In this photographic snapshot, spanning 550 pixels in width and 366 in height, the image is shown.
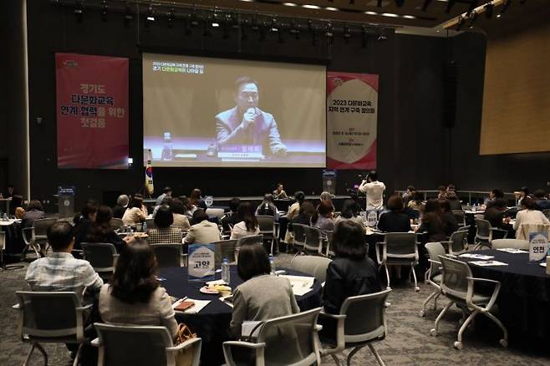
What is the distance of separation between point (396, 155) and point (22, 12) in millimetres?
13259

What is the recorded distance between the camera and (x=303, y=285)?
3529mm

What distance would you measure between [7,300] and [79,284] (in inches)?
132

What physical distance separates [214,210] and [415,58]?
41.3 ft

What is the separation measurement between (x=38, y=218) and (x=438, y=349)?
690cm

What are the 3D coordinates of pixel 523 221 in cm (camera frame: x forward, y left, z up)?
(679, -364, -56)

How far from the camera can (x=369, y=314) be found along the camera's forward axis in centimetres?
317

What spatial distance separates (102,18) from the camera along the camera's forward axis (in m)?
12.4

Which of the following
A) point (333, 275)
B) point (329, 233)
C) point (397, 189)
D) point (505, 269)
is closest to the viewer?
point (333, 275)

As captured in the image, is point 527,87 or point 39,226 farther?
point 527,87

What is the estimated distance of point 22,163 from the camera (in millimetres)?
13188

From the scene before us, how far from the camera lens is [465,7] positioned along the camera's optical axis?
1100 centimetres

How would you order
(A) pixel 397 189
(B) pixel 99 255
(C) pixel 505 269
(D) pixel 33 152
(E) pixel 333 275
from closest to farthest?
(E) pixel 333 275
(C) pixel 505 269
(B) pixel 99 255
(D) pixel 33 152
(A) pixel 397 189

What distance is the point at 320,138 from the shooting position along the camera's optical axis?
1421 centimetres

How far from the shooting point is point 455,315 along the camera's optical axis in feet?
17.6

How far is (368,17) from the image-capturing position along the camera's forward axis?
12.0m

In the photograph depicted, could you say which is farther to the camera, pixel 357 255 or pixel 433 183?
pixel 433 183

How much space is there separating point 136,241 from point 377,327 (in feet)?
5.81

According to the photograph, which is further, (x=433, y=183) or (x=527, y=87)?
(x=433, y=183)

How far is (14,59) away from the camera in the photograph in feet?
44.2

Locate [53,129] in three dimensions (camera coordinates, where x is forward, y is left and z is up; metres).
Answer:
(12.39, 5.93, 1.42)

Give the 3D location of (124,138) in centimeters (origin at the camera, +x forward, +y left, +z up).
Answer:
(1288, 417, 124)

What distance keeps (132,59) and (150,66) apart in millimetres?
854
